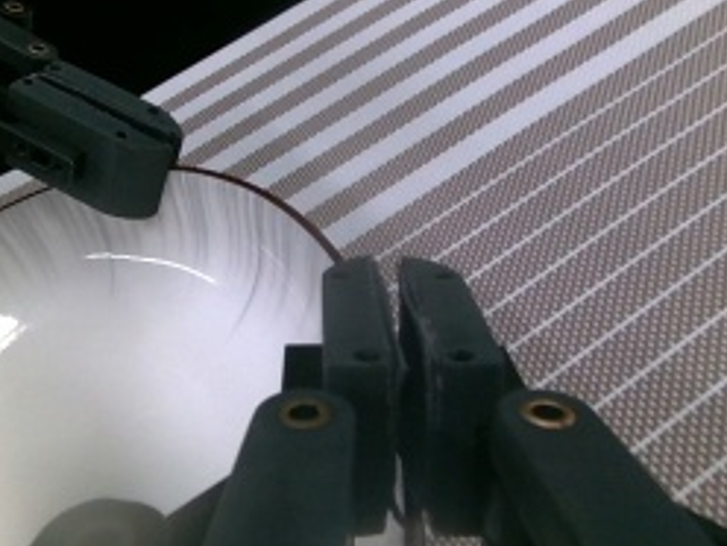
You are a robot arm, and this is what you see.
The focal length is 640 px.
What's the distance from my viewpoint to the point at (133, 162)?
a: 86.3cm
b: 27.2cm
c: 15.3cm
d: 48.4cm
c
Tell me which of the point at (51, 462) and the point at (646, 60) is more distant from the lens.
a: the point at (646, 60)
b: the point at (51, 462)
a
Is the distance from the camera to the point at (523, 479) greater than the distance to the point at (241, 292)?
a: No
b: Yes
a
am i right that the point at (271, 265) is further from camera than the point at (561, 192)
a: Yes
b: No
b
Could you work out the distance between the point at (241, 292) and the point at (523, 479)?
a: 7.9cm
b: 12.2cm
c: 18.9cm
b
